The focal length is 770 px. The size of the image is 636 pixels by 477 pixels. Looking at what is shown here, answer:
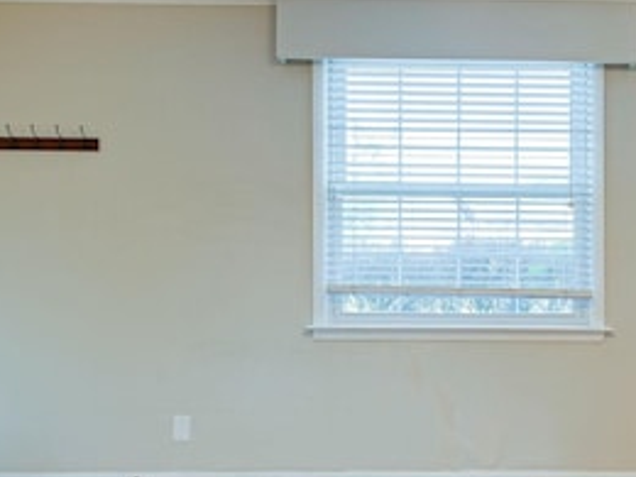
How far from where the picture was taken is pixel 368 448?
12.1 feet

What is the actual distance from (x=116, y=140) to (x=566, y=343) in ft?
7.81

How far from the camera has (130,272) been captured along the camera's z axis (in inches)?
153

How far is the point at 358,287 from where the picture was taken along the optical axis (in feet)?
12.3

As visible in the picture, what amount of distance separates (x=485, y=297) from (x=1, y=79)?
2542mm

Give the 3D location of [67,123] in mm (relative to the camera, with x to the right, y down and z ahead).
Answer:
(-1160, -541, 3960)

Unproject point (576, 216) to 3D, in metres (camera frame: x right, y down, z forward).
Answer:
(1.27, -0.11, 3.61)

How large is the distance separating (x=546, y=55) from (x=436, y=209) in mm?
900

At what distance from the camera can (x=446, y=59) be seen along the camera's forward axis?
3661mm

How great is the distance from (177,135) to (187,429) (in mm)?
1417

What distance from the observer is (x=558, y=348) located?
11.7ft

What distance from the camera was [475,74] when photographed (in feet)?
12.1

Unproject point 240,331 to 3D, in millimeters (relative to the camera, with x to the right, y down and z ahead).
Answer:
(-351, 455, 3818)

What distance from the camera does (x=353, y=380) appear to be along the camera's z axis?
3728 mm

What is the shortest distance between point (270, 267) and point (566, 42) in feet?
5.84

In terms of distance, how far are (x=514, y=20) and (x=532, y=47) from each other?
152mm

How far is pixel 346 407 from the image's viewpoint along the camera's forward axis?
12.2 feet

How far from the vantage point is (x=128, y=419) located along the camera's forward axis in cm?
388
